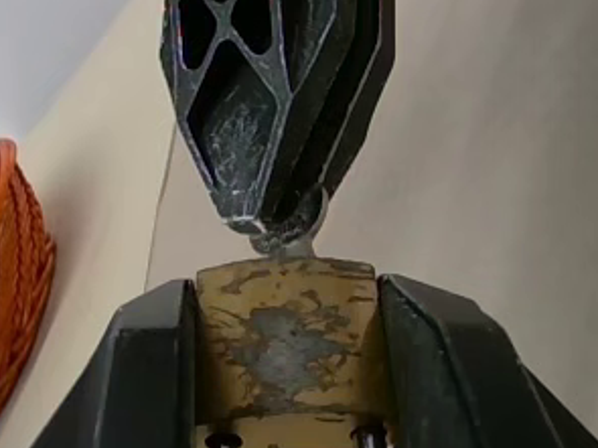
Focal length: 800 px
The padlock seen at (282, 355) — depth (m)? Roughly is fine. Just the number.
0.09

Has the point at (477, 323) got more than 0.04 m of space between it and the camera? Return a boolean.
true

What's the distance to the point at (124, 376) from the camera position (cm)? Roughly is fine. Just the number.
7

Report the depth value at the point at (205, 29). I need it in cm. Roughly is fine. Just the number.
11

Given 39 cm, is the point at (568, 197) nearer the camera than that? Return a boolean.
true

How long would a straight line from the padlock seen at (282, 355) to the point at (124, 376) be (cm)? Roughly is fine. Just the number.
2

